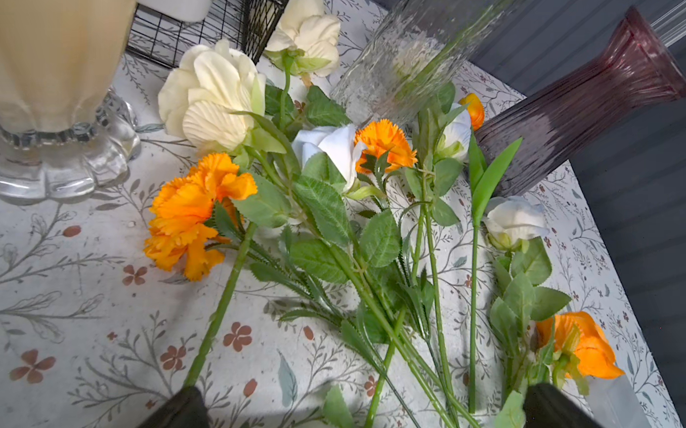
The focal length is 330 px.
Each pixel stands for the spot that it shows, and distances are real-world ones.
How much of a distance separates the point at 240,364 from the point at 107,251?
0.10 meters

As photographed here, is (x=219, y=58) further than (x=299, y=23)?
No

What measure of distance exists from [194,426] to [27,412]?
0.12m

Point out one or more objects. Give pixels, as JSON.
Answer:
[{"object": "clear glass vase", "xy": [433, 20]}]

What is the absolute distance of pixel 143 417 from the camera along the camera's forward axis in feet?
0.57

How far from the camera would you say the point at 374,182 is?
0.31 m

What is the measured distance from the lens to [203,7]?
0.26 m

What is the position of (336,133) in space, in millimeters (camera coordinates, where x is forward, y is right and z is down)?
(246, -4, -56)

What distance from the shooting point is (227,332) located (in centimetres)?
21.0

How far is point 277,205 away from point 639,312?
2.184ft

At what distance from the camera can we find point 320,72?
1.119ft

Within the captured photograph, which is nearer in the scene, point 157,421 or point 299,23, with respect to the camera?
point 157,421

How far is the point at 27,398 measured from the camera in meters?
0.16

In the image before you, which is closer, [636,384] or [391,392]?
[391,392]

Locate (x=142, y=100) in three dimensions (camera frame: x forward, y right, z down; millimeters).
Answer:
(243, -141, -75)

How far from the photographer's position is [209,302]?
21.2cm

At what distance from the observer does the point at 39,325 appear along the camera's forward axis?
169mm

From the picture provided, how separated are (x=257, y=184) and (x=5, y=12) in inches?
5.28
